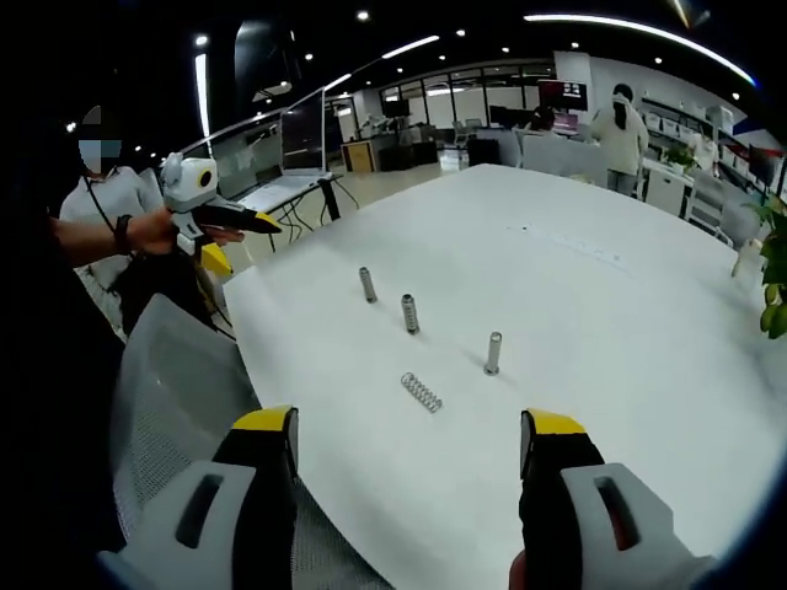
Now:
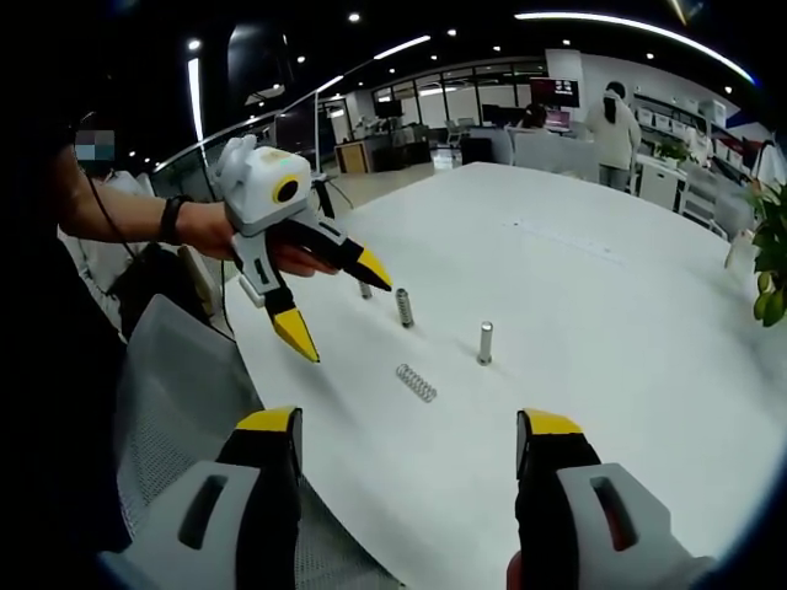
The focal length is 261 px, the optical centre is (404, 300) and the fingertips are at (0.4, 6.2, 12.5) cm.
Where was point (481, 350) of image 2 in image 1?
[488, 361]
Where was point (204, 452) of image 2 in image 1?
[202, 453]
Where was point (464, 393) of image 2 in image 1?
[469, 403]
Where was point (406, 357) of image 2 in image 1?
[411, 365]
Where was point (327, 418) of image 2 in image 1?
[329, 424]
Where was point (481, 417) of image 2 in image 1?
[486, 427]
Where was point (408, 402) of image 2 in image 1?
[413, 411]
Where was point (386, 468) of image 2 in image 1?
[388, 477]
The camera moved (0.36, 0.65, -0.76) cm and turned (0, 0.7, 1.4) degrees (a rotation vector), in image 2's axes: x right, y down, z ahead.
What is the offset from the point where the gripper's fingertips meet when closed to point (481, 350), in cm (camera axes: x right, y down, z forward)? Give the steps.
Same point in image 1: (488, 361)
Lens distortion: small
Without the rotation = (488, 361) rotated by (0, -0.7, -1.4) degrees = (486, 359)
Shift in y = 359 - 350 = 9 px, too small to triangulate
Estimated depth ≈ 27.1 cm
Right of the camera ≈ 8.4 cm
Down from the camera ≈ 5.5 cm
From the fingertips = (right, down, depth) - fingertips = (8.4, 5.5, 27.1) - (0.4, 6.2, 12.5) = (8.0, -0.7, 14.6) cm
Is that point where the fingertips would close? no
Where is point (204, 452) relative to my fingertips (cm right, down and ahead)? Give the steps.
Same point in image 1: (202, 453)
Lens distortion: too large to triangulate
Estimated depth ≈ 19.0 cm
Right of the camera ≈ -22.5 cm
Down from the camera ≈ 17.3 cm
From the fingertips = (right, down, depth) - fingertips = (-22.5, 17.3, 19.0) - (0.4, 6.2, 12.5) = (-22.9, 11.1, 6.5) cm
Is that point where the fingertips would close? no
